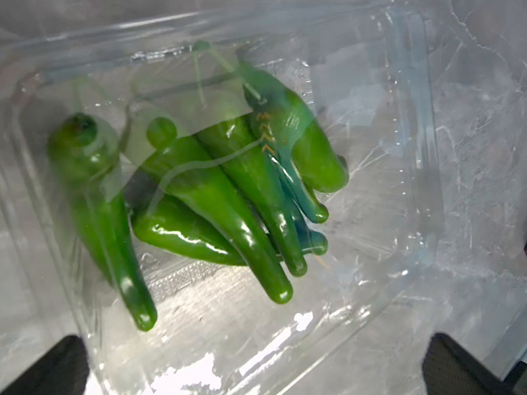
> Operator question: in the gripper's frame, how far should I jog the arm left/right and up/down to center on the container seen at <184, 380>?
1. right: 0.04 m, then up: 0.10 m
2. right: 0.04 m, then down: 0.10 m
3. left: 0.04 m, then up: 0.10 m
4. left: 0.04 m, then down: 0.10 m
4. left: 0.04 m, then down: 0.10 m
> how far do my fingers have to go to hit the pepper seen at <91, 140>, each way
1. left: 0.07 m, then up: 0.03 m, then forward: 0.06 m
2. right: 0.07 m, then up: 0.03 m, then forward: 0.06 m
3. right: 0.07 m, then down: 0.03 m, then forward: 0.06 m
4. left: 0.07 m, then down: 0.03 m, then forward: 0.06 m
1. left: 0.07 m, then up: 0.03 m, then forward: 0.06 m
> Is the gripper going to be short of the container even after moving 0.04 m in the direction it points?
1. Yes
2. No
1. Yes
